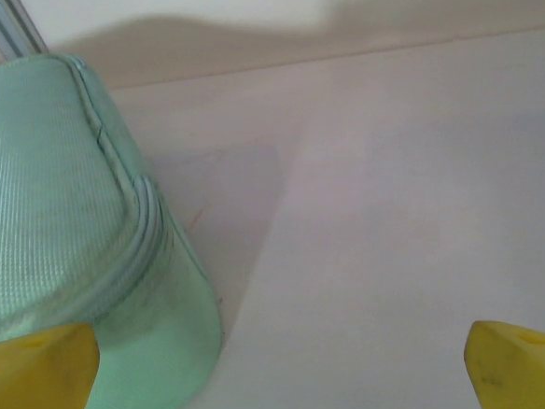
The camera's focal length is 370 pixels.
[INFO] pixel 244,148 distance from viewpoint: 299 millimeters.
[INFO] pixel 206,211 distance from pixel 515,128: 228 millimeters.
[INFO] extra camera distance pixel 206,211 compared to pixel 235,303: 56 millimeters.
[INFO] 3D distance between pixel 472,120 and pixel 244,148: 178 millimeters.
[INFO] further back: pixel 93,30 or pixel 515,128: Pixel 93,30.
